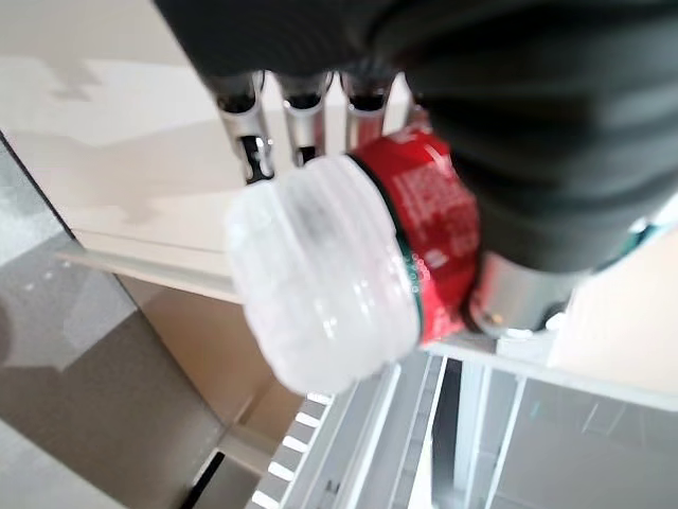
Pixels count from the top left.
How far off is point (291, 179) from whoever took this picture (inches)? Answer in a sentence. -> The depth is 3.8 inches.
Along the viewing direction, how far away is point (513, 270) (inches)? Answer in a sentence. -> The camera is 2.8 inches from point (513, 270).
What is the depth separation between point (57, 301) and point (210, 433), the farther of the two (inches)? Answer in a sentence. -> The gap is 14.7 inches.
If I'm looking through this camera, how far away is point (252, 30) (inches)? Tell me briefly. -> Roughly 2.5 inches from the viewpoint.
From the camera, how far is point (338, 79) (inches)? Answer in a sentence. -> That's 9.7 inches.
